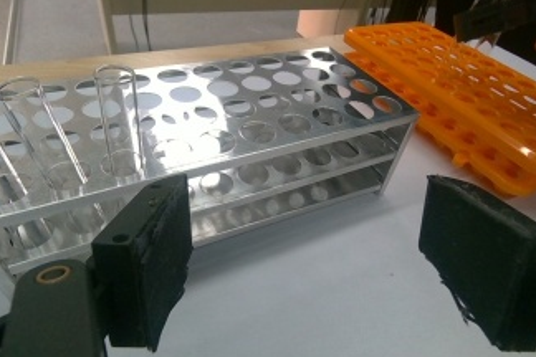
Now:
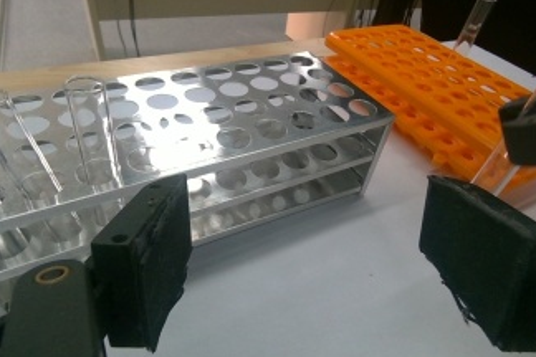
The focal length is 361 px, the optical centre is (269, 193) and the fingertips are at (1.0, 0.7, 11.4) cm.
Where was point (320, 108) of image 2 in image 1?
[344, 104]
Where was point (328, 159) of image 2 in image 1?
[349, 156]
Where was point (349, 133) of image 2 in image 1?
[371, 130]
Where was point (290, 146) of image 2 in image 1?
[310, 142]
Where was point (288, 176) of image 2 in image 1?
[309, 172]
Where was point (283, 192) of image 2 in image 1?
[302, 189]
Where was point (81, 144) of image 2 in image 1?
[108, 135]
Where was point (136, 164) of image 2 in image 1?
[160, 156]
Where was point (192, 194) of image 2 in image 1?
[210, 189]
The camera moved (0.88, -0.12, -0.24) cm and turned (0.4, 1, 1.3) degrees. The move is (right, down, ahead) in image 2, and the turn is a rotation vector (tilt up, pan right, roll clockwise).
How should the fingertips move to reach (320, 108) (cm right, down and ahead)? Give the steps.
In image 1: (344, 104)
Lens distortion: small
Without the rotation = (344, 104) rotated by (-0.4, -1, -1.3) degrees = (335, 105)
Shift in x = 335 - 320 = 15 px
Pixels from centre = 335 - 269 = 66 px
Depth = (focal length * move right - pixels from centre * move ahead) / shift = (361 * 0.88 - 66 * (-0.24)) / 15 = (317.68 - (-15.84)) / 15 = 333.52 / 15 = 22.2 cm
Right of the camera = (x - centre x) * depth / focal length = (320 - 269) * 22.2 / 361 = 3.1 cm
Down from the camera = (y - centre y) * depth / focal length = (108 - 193) * 22.2 / 361 = -5.2 cm
Offset = (right, down, depth) - fingertips = (3.1, -5.2, 22.2) - (1.0, 0.7, 11.4) = (2.1, -5.9, 10.8) cm
If I closed now, would that point be between the fingertips? no
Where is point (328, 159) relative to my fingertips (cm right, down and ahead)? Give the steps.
In image 1: (349, 156)
Lens distortion: small
Without the rotation = (349, 156) rotated by (-0.4, -1, -1.3) degrees = (342, 157)
Shift in x = 342 - 328 = 14 px
Pixels from centre = 342 - 269 = 73 px
Depth = (focal length * move right - pixels from centre * move ahead) / shift = (361 * 0.88 - 73 * (-0.24)) / 14 = (317.68 - (-17.52)) / 14 = 335.2 / 14 = 23.9 cm
Right of the camera = (x - centre x) * depth / focal length = (328 - 269) * 23.9 / 361 = 3.9 cm
Down from the camera = (y - centre y) * depth / focal length = (159 - 193) * 23.9 / 361 = -2.3 cm
Offset = (right, down, depth) - fingertips = (3.9, -2.3, 23.9) - (1.0, 0.7, 11.4) = (2.9, -3.0, 12.5) cm
If I closed now, would that point be between the fingertips? no
